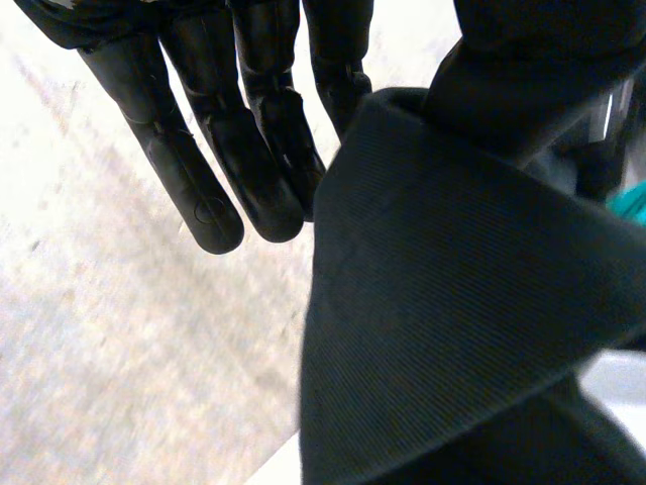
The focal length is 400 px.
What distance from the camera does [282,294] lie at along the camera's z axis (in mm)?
729

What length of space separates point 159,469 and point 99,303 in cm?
26.5

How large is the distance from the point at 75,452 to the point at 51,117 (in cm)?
49.7

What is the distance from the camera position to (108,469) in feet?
1.84

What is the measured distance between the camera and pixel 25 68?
1.997ft

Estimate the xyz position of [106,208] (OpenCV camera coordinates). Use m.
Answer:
(-0.344, -0.059, 0.623)

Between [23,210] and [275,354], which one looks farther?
[275,354]

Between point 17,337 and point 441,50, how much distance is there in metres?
1.11

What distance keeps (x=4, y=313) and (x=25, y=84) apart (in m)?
0.35

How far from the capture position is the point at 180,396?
62.0 cm

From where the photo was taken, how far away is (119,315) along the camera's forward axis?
0.60 meters

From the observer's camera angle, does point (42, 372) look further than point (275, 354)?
No

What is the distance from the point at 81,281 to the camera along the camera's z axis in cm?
58.9

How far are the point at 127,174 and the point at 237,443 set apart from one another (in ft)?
1.56

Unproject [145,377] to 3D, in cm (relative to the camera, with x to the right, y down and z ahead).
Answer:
(-27.3, 20.1, 60.3)

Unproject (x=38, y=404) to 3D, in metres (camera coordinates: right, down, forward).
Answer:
(-0.391, 0.218, 0.538)

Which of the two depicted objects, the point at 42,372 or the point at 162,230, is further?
the point at 162,230

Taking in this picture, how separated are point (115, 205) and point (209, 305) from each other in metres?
0.22

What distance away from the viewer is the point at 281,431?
2.233ft

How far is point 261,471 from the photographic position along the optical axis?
642 millimetres

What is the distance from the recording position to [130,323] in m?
0.61
